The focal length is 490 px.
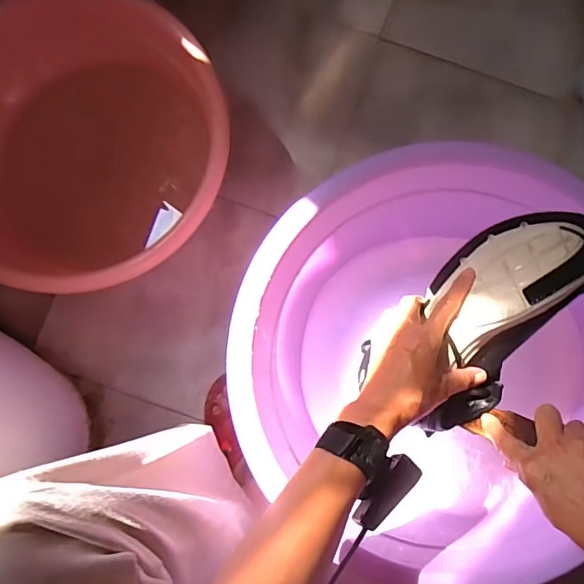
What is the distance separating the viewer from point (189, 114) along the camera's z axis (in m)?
0.74

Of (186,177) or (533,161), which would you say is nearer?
(533,161)

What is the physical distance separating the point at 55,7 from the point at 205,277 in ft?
1.15

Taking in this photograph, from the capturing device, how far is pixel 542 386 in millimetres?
577

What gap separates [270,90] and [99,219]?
0.29m

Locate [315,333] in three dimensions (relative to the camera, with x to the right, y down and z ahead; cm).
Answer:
(3.4, 5.5, 61.4)

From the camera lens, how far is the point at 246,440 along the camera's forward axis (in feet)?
1.55

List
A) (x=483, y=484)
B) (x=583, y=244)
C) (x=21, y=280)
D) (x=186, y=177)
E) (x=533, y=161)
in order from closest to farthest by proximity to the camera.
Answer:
(x=583, y=244)
(x=533, y=161)
(x=483, y=484)
(x=21, y=280)
(x=186, y=177)

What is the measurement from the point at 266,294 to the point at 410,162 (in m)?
0.20

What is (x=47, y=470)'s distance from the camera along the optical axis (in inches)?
12.81

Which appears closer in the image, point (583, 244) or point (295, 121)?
point (583, 244)

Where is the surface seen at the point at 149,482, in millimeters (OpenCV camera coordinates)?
(-106, 148, 385)

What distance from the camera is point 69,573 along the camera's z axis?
0.26 meters

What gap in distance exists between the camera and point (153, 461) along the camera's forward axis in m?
0.41

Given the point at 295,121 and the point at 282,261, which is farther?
the point at 295,121

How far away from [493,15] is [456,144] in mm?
342

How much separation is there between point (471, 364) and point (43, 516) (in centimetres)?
35.8

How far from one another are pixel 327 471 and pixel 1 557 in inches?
7.94

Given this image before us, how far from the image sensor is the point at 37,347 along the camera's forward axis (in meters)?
0.71

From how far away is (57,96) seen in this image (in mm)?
699

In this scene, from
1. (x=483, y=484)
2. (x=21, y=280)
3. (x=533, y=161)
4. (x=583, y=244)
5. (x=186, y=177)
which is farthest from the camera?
(x=186, y=177)

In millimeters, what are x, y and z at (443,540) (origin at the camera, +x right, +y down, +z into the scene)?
(163, 268, 481)

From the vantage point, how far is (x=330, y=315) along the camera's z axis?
61.9 centimetres
